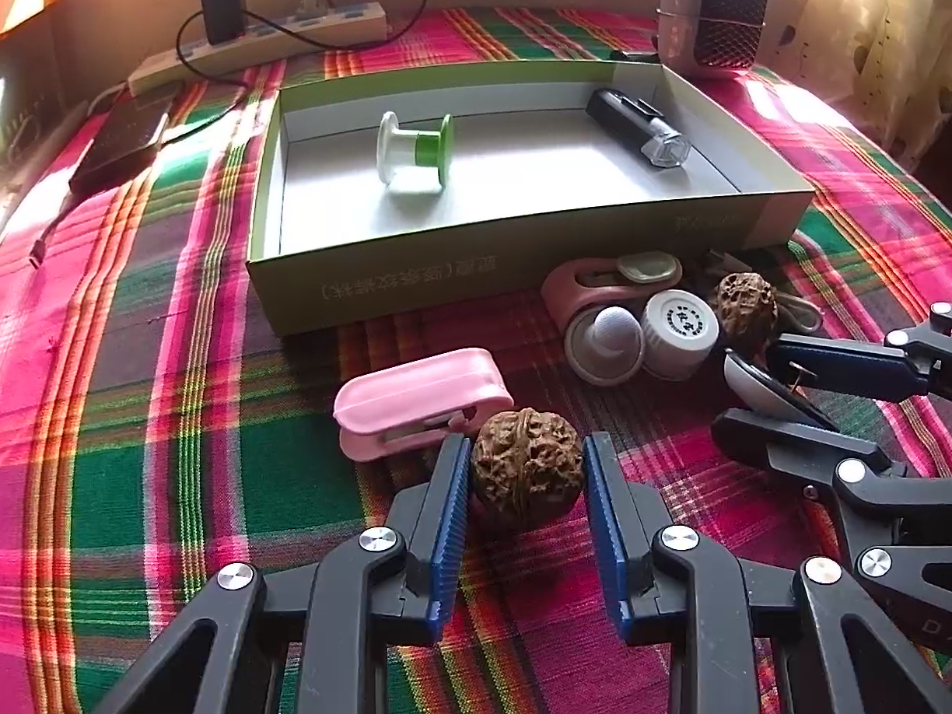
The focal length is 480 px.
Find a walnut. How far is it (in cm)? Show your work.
Pixel: (526, 454)
Edge pixels: (528, 407), (528, 529)
Apparent size = 529 - 407 = 122 px
Real size ≈ 3.0 cm
Distance from the camera = focal length · real size / apparent size = 480 · 3.0 / 122 = 11.8 cm
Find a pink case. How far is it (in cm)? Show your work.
Pixel: (410, 405)
Edge pixels: (340, 425), (502, 381)
Apparent size = √((502 - 340)² + (425 - 381)²) = 168 px
Real size ≈ 4.5 cm
Distance from the camera = focal length · real size / apparent size = 480 · 4.5 / 168 = 12.9 cm
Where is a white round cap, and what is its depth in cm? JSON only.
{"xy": [678, 324], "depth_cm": 15.2}
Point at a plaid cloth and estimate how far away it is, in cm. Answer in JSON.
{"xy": [125, 436], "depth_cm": 12.1}
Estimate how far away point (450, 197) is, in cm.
21.1
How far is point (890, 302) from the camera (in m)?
0.204
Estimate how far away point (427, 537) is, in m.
0.079
